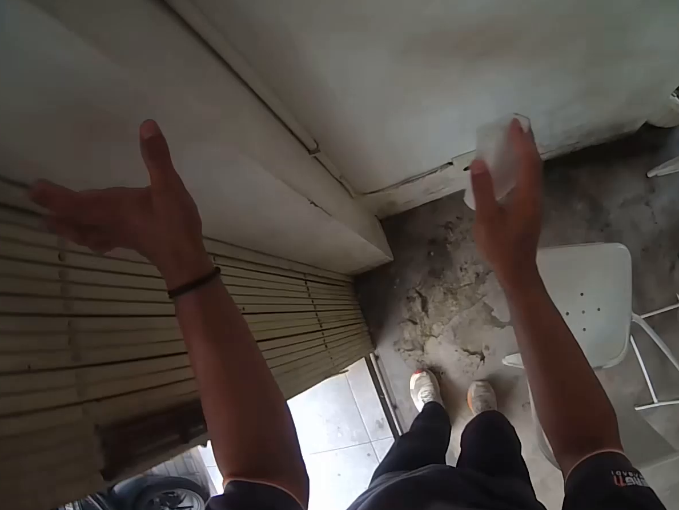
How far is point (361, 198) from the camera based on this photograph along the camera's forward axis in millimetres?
1158

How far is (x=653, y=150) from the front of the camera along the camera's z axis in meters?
1.120

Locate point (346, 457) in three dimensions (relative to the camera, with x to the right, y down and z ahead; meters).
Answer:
(-0.002, 0.889, 1.385)

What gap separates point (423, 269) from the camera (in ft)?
4.627

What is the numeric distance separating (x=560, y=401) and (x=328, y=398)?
1259mm

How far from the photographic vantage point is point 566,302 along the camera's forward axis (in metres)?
0.824

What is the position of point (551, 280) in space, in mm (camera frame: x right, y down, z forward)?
(586, 67, 855)

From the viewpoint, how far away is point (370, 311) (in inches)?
56.10

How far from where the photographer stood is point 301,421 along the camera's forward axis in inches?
56.31

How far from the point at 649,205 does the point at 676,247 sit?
24.6 centimetres

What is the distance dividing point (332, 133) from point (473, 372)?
1055 mm

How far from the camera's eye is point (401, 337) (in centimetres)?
138.7

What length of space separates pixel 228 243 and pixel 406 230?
36.29 inches

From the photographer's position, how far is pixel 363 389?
1.395 m

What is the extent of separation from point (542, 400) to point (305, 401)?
1.287 m

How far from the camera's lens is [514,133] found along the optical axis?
0.970 ft

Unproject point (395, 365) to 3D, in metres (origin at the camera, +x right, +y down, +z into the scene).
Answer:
(0.219, 0.446, 1.367)

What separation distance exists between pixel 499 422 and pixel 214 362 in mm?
790
